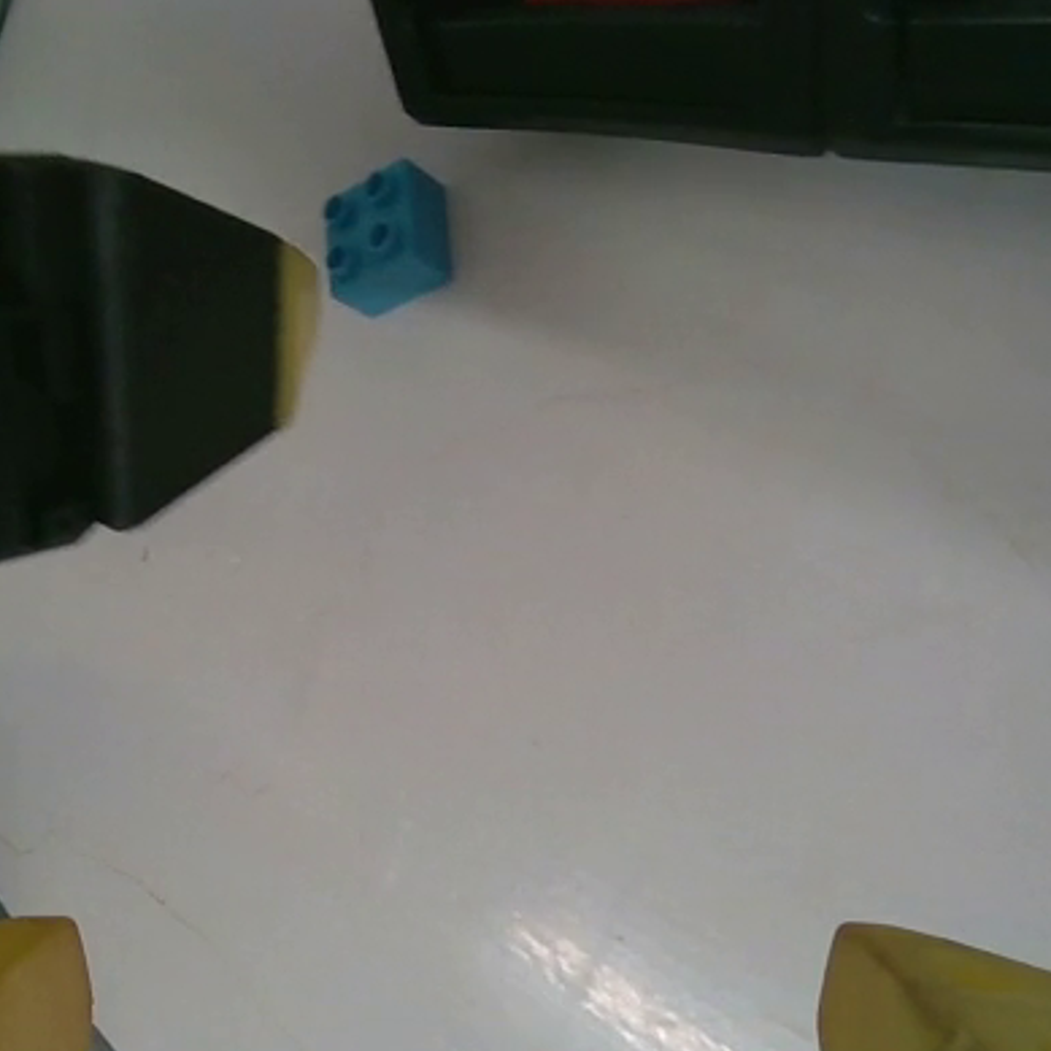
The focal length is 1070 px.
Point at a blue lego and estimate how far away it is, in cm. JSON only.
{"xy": [390, 236], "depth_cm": 29.7}
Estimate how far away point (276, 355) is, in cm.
19.8
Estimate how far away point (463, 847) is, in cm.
27.5
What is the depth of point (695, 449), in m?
0.25
